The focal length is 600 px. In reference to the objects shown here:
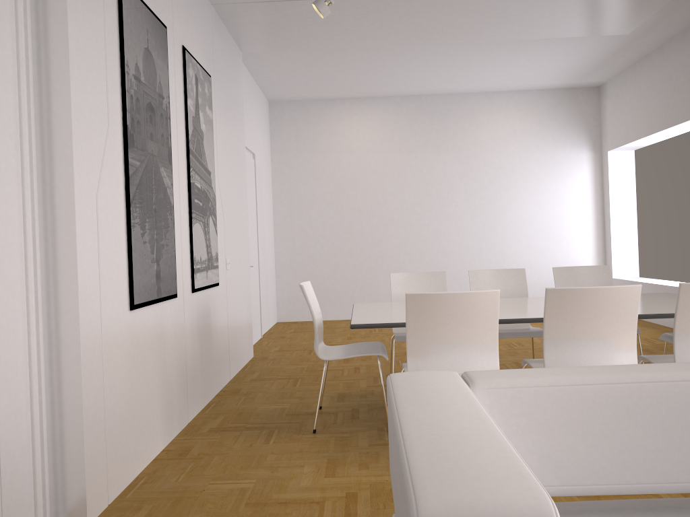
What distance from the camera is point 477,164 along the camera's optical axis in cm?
938

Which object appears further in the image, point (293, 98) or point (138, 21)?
point (293, 98)

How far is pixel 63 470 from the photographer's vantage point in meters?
2.59

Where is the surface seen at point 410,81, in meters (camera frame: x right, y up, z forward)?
(0.94, 2.37, 8.58)

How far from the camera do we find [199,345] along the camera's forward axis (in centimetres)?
442

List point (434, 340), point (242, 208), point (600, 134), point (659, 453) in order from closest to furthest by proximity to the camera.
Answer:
1. point (659, 453)
2. point (434, 340)
3. point (242, 208)
4. point (600, 134)

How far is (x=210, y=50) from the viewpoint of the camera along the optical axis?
5118mm

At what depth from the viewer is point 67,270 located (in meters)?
2.59

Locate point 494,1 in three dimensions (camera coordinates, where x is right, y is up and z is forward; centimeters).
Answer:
(135, 220, 539)

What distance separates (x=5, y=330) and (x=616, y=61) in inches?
317

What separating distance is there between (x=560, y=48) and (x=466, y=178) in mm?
2548

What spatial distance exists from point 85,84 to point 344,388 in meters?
3.14

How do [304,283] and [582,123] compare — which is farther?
[582,123]

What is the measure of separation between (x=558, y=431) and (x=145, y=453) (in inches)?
103

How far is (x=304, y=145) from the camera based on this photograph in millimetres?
9454

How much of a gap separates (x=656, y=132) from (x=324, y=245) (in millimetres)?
4888

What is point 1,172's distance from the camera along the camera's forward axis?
234cm

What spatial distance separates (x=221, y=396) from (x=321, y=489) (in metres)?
2.10

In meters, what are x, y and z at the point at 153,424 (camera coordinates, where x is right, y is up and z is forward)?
(-1.10, -1.03, 3.43)

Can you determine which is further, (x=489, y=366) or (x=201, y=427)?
(x=201, y=427)

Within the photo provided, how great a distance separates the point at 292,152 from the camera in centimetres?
946

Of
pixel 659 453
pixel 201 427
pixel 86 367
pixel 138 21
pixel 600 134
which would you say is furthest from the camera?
pixel 600 134

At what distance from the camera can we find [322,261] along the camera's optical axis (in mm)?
9451
